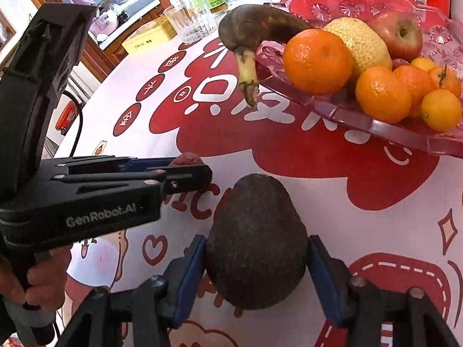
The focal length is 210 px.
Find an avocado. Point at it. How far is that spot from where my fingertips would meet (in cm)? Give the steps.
Where the fingertips would meet: pixel (258, 242), depth ≈ 12.9 cm
Avocado: pixel (255, 243), depth ≈ 9.6 cm
Forward = object depth - fingertip depth = 9.6 - 12.9 = -3.3 cm
Right of the fingertips ≈ -0.2 cm
Down from the fingertips ≈ -0.9 cm
Straight-line distance = √(forward² + right² + down²) = √((-3.3)² + (-0.2)² + (-0.9)²) = 3.4 cm
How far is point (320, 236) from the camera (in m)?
0.135
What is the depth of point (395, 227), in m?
0.122
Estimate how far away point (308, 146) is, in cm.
16.6
